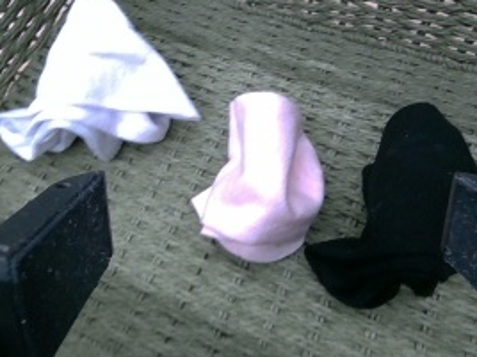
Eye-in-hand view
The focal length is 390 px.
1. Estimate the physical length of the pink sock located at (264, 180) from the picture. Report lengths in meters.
0.088 m
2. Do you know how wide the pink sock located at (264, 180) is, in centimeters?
5.8 cm
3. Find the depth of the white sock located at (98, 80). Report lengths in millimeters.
220 mm
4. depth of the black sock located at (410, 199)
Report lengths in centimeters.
17.3 cm
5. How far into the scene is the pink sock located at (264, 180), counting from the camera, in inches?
7.5 in
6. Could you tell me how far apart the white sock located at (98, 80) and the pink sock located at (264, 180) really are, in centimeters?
11.2 cm
